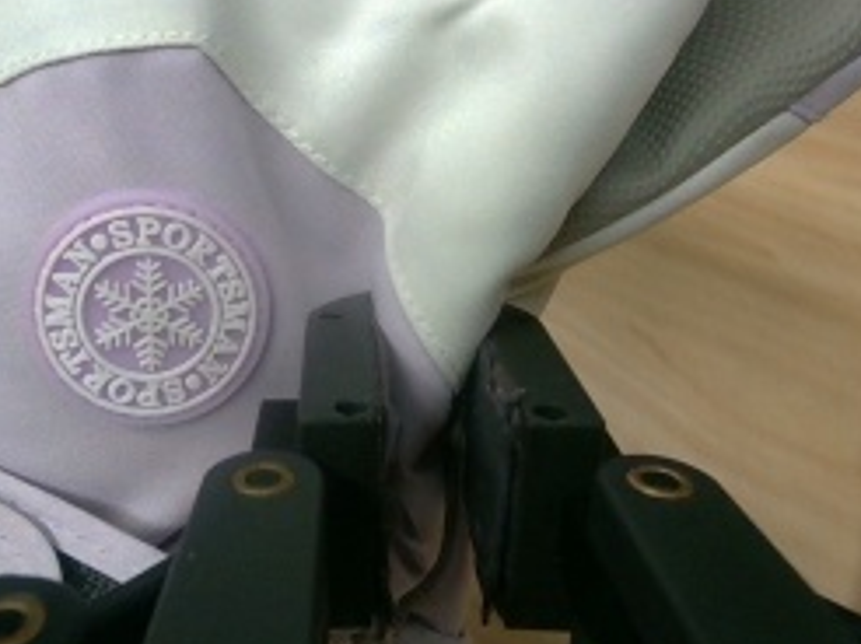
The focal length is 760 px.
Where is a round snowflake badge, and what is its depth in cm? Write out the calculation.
Pixel: (148, 313)
Edge pixels: (36, 311), (257, 311)
Size in the image = 257 − 36 = 221 px
Real size ≈ 2.6 cm
Distance from the camera = focal length × real size / size in the image = 760 × 2.6 / 221 = 8.9 cm
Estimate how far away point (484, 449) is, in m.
0.085
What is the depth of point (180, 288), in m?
0.089
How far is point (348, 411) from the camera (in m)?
0.076
